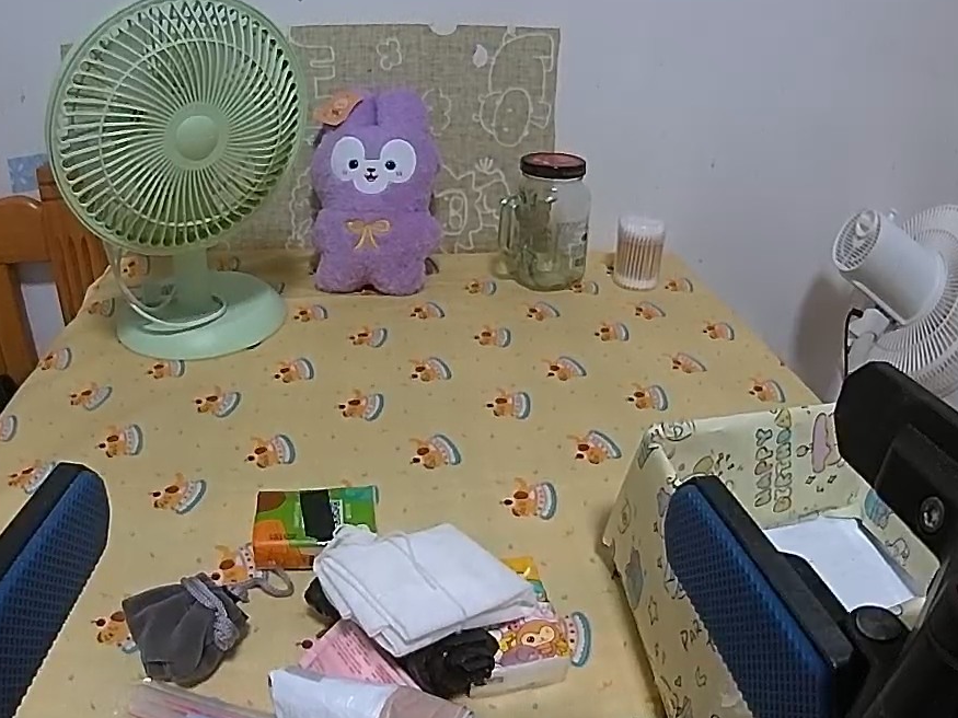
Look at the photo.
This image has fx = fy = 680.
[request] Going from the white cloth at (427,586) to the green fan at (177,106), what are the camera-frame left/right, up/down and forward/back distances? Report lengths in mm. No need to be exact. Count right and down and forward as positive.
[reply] (-177, -270, 204)
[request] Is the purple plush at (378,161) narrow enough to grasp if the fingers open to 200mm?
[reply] yep
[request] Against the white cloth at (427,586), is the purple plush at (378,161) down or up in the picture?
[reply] up
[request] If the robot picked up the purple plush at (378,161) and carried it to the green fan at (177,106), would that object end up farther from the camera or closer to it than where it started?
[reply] closer
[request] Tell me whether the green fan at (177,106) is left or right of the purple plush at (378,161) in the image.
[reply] left
